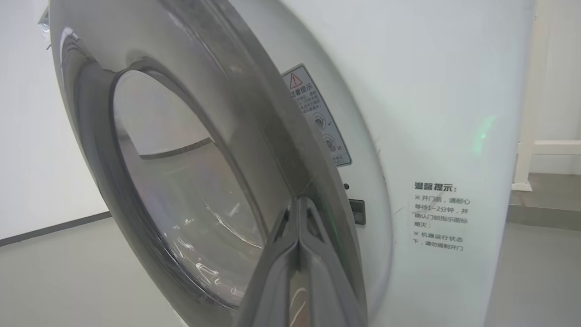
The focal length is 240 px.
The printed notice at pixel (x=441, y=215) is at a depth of 6.4 inches.
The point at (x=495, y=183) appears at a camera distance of 5.5 inches.
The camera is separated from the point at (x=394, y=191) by 7.1 inches.
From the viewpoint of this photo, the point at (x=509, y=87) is 4.9 inches away.
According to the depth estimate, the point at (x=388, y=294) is 8.2 inches from the camera.
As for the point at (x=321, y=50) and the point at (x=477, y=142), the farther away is the point at (x=321, y=50).
